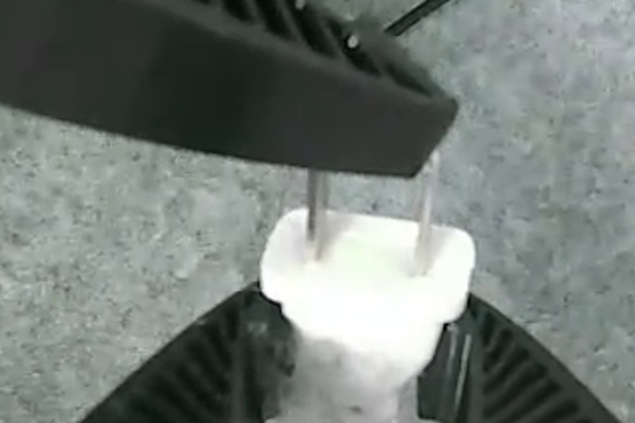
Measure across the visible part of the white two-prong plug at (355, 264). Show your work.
Real span ≈ 2.6 cm
Edges: (286, 218), (446, 324)
Apparent span = √((446 − 286)² + (324 − 218)²) = 192 px
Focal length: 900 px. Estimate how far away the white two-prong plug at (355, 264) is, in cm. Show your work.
Distance = focal length × real span / apparent span = 900 × 2.6 / 192 = 12.2 cm
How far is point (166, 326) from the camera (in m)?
0.239
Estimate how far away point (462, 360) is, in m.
0.115
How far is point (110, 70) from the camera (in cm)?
7.7
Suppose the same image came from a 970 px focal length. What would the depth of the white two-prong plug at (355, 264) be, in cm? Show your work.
Distance = focal length × real span / apparent span = 970 × 2.6 / 192 = 13.1 cm
